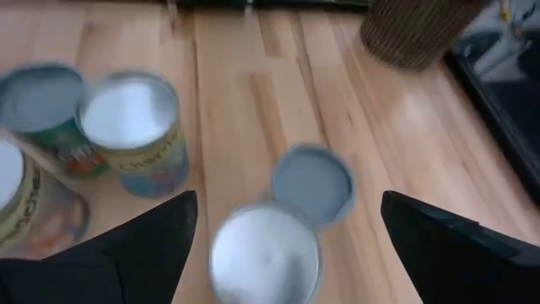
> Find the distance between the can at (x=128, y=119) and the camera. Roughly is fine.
I'd estimate 19 cm.
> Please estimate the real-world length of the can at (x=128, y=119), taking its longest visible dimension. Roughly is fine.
Around 11 cm, longest side.
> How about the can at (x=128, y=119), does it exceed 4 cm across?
Yes.
